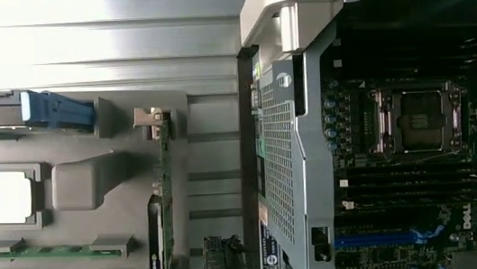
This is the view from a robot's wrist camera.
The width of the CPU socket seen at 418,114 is 8.5 cm.
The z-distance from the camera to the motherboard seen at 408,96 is 35.1 cm.
